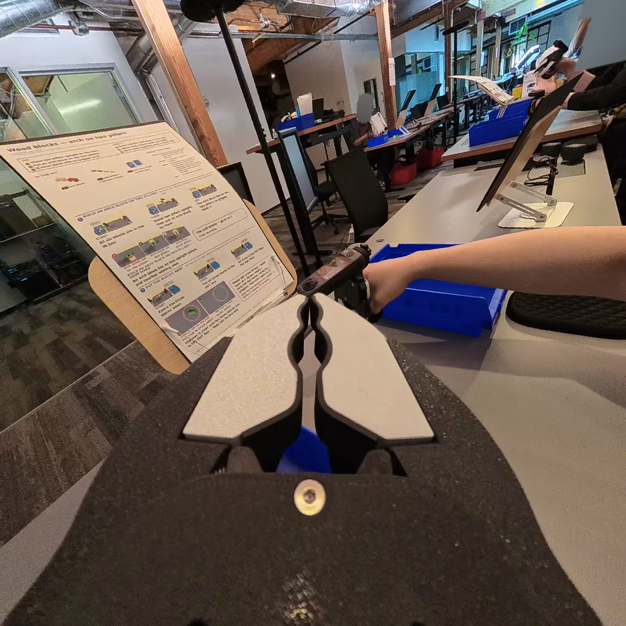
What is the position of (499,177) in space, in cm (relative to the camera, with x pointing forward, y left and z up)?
(75.8, -53.8, 39.1)

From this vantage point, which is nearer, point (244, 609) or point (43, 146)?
point (244, 609)

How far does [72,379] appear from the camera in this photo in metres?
2.294

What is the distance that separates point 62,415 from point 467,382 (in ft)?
8.586

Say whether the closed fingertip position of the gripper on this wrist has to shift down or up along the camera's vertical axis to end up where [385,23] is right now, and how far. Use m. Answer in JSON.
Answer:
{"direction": "up", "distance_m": 5.215}

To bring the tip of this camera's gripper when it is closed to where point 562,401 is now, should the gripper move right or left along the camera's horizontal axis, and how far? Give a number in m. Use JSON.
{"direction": "right", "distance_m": 0.358}

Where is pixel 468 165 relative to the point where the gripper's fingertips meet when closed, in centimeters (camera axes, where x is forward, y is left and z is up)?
(162.7, -104.9, 98.9)

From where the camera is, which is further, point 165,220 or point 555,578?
point 165,220

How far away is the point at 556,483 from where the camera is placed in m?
0.306

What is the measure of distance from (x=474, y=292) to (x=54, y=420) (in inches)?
106.02

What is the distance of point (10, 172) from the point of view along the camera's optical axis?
13.669ft

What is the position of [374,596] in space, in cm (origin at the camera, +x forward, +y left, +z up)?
(3.9, -0.9, -4.2)

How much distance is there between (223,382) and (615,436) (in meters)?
0.492

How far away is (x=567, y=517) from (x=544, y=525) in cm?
2.6

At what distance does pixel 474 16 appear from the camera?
4795 millimetres

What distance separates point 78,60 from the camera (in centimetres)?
281.6

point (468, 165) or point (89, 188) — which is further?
point (468, 165)

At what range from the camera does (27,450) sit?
170.4 cm

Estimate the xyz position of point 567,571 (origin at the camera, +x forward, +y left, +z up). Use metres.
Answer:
(0.252, -0.244, -0.248)

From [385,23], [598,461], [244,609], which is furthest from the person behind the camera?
[385,23]

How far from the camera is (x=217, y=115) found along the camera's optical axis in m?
4.591

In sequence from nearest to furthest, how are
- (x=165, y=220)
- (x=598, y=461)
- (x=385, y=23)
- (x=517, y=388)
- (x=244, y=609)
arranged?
1. (x=244, y=609)
2. (x=598, y=461)
3. (x=517, y=388)
4. (x=165, y=220)
5. (x=385, y=23)

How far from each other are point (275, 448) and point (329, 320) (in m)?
0.051

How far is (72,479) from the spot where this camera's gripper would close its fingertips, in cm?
201.9

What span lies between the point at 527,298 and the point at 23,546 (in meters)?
0.979

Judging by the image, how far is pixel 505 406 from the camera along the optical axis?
39.2 centimetres

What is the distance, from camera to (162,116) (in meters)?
3.924
